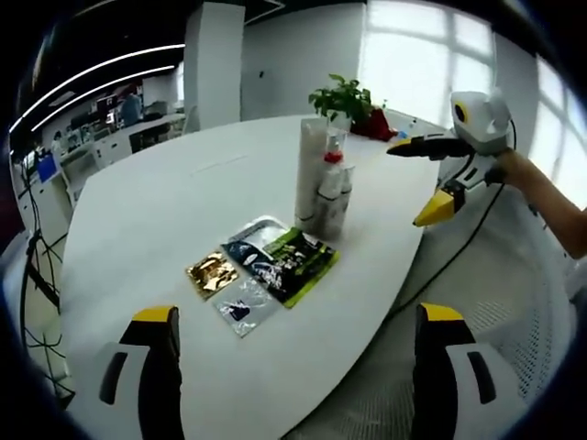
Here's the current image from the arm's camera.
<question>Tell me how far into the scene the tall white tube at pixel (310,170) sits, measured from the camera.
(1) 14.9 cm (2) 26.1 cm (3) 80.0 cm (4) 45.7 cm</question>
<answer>2</answer>
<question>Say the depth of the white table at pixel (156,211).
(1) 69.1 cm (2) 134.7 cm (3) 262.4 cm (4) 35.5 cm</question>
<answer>4</answer>
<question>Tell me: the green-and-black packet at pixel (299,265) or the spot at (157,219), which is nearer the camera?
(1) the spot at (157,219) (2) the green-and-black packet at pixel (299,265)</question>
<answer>2</answer>
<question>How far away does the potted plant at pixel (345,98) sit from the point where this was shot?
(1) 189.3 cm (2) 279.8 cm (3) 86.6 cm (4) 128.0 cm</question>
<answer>3</answer>
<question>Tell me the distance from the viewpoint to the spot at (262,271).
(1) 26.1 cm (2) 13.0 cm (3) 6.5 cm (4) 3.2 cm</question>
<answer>1</answer>
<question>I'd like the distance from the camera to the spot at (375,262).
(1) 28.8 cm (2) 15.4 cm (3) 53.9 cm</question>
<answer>1</answer>
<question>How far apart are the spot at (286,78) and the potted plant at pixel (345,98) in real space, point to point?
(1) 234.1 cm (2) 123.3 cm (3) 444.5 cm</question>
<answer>1</answer>
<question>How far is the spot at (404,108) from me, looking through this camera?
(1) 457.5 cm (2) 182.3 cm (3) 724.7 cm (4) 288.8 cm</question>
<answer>2</answer>
